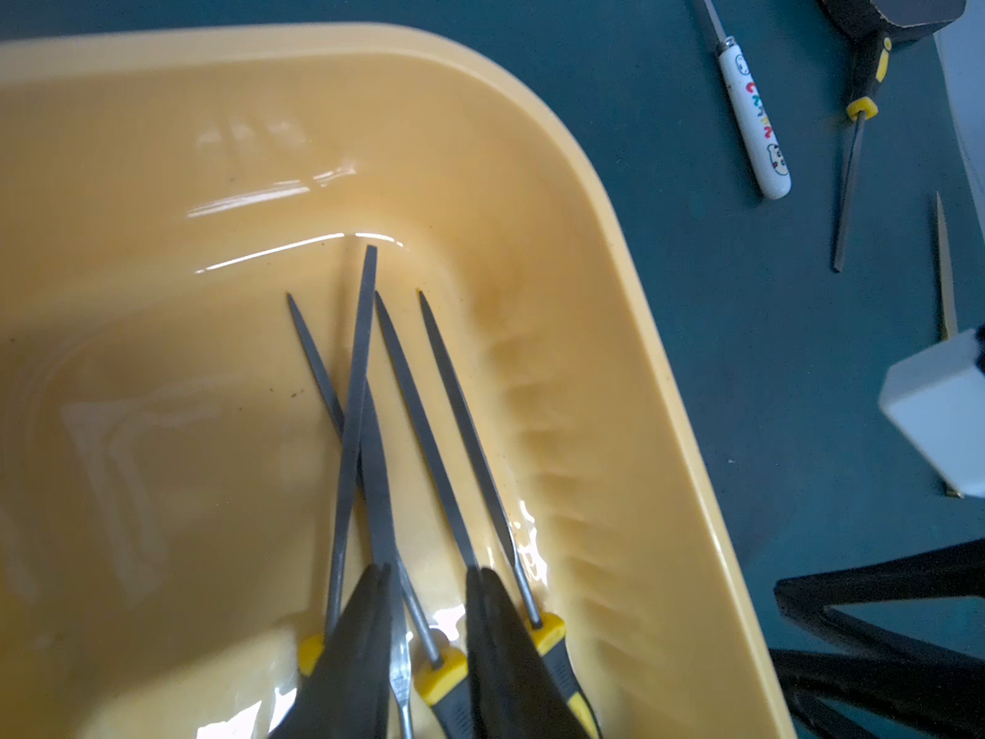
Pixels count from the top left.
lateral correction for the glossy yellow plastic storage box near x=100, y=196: Left 71 mm.
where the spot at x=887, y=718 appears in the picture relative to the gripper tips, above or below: Below.
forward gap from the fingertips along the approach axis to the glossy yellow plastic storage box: 31 mm.
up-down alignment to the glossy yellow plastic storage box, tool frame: Up 78 mm.
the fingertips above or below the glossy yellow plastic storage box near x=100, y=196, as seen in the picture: Below.
